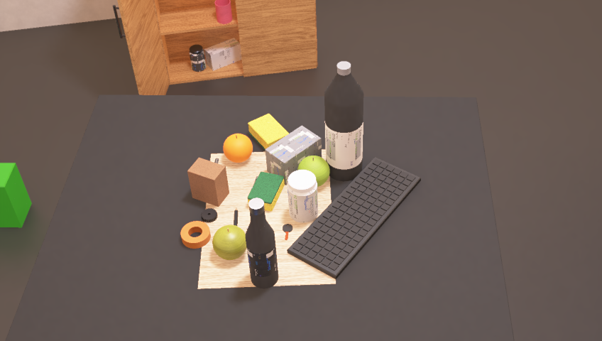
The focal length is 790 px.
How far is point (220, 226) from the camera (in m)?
1.809
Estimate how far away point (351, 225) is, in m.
1.774
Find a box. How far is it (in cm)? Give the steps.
Pixel: (209, 182)
Edges: (188, 175), (228, 188)
Size in pixels = √((228 - 188)² + (188 - 175)²) = 42 px
Real size ≈ 9.9 cm
Distance from the camera = focal length · real size / size in pixels = 790 · 9.9 / 42 = 186.2 cm
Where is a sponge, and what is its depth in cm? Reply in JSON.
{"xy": [267, 189], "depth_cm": 184.5}
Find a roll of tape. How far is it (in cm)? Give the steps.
Pixel: (194, 229)
Edges: (181, 234), (210, 234)
Size in pixels = 210 - 181 = 29 px
Real size ≈ 6.5 cm
Distance from the camera = focal length · real size / size in pixels = 790 · 6.5 / 29 = 177.1 cm
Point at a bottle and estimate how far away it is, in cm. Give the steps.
Pixel: (343, 124)
Edges: (325, 121), (363, 121)
Size in pixels = 363 - 325 = 38 px
Real size ≈ 8.5 cm
Distance from the camera = focal length · real size / size in pixels = 790 · 8.5 / 38 = 176.7 cm
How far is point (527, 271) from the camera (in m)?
2.855
